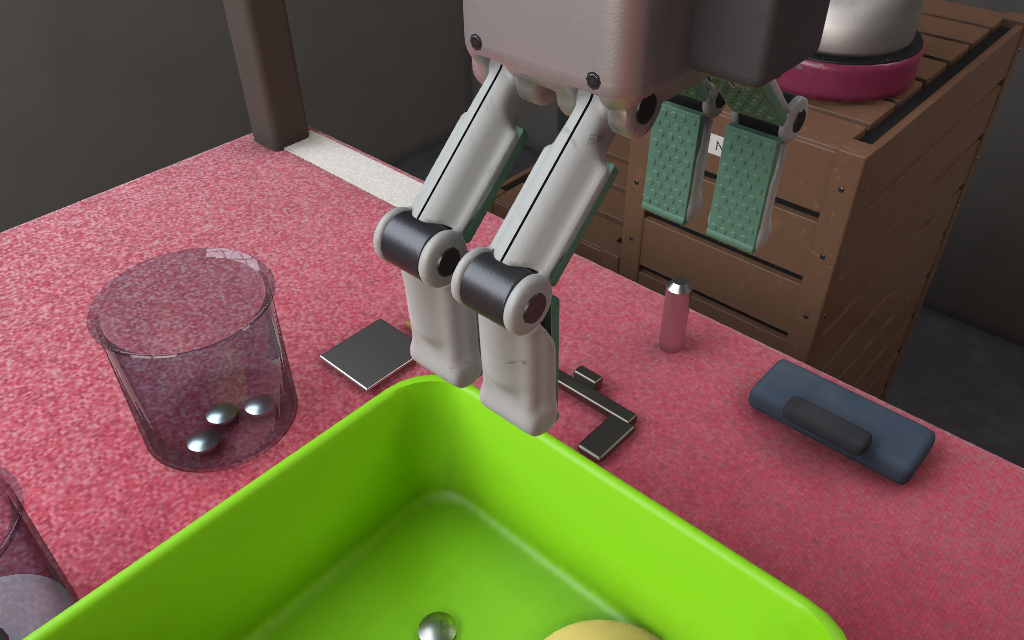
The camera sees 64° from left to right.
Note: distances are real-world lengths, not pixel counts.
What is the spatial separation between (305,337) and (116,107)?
1.45 meters

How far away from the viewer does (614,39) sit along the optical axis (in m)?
0.18

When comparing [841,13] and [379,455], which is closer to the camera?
[379,455]

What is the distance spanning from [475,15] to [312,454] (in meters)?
0.29

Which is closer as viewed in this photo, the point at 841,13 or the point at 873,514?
the point at 873,514

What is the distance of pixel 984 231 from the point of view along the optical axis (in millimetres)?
1774

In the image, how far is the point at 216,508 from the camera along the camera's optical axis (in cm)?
40.3

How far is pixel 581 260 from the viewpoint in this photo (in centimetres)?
75.9

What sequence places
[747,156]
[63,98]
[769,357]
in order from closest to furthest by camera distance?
[747,156]
[769,357]
[63,98]

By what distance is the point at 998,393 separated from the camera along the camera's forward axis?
172.3 cm

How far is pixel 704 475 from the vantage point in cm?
55.8

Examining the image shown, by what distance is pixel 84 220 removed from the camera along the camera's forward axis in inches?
32.40

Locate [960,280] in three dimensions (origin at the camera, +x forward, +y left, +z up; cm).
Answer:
(186.2, -102.6, 9.0)

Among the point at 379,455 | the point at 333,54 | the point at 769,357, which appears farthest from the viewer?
the point at 333,54

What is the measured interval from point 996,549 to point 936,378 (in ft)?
4.58

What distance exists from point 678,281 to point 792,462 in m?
0.16

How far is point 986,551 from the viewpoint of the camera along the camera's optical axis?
1.667ft

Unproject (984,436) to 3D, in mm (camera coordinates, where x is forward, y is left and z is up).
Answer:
(1629, -945, -233)

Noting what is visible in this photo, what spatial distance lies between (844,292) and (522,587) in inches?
23.15

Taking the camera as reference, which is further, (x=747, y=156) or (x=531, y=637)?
(x=531, y=637)

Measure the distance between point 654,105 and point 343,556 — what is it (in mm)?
380

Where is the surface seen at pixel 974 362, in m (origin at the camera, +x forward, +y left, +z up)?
(1.799, -1.022, -0.094)

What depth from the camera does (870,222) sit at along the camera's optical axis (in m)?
0.86
